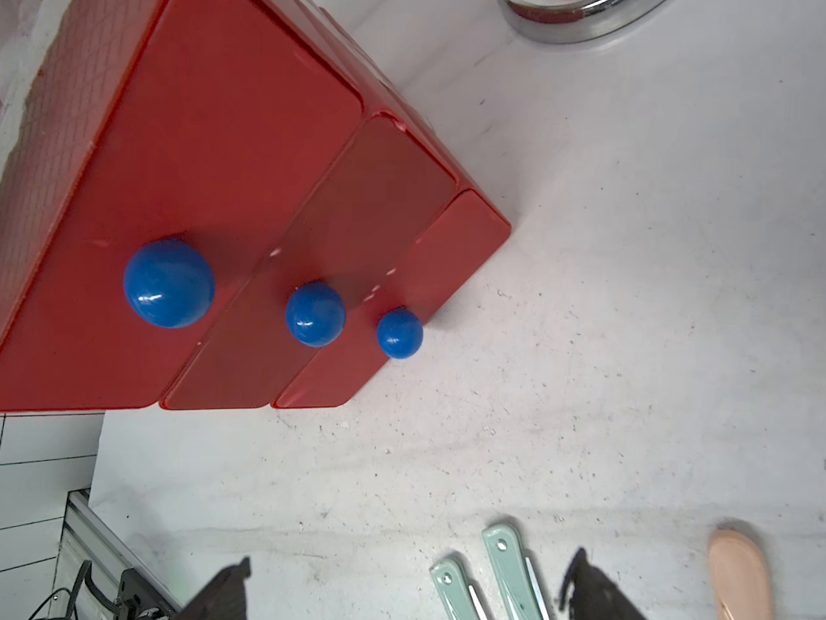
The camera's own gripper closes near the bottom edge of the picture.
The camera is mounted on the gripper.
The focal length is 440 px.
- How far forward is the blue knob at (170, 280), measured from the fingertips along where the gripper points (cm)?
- About 8.6 cm, forward only.
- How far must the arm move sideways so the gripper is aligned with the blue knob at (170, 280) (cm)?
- Estimate: 8.8 cm left.
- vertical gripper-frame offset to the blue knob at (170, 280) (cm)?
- Roughly 3.6 cm up.
